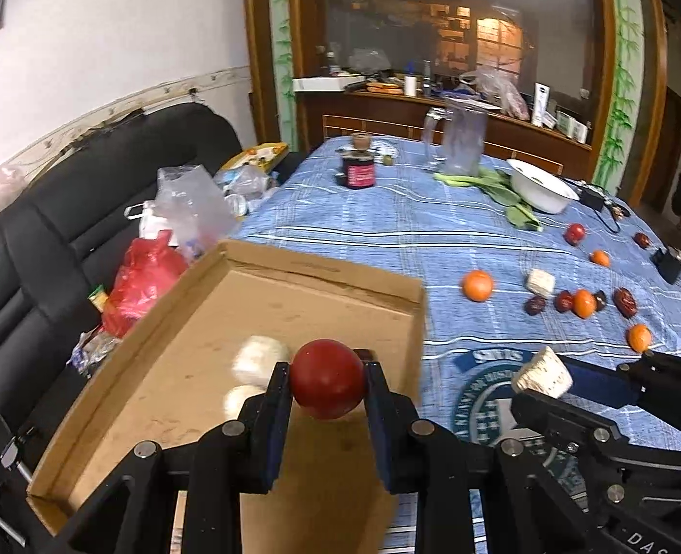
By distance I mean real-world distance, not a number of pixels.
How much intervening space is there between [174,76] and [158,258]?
3.372ft

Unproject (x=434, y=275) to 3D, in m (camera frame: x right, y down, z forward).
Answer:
(0.102, -0.002, 0.314)

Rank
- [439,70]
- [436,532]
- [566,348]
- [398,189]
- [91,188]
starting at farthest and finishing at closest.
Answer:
1. [439,70]
2. [91,188]
3. [398,189]
4. [566,348]
5. [436,532]

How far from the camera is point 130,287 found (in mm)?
503

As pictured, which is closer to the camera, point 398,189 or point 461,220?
point 461,220

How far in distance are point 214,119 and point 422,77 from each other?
2.856 feet

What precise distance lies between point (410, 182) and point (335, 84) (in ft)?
2.525

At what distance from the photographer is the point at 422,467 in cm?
6.4

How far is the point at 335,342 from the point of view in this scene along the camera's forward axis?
115mm

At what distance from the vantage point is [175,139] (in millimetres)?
925

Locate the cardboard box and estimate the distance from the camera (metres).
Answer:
[183, 382], 0.195 metres

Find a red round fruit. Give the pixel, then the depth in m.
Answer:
(327,377), 0.101 m

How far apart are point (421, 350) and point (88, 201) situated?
3.250 ft

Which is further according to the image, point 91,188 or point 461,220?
point 91,188

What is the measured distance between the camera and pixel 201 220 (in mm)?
647

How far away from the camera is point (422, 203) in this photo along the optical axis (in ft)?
1.426

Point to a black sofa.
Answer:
(38, 267)

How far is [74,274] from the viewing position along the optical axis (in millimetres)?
608

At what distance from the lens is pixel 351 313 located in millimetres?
268

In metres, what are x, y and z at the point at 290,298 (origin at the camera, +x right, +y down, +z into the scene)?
(-0.048, 0.020, 0.278)
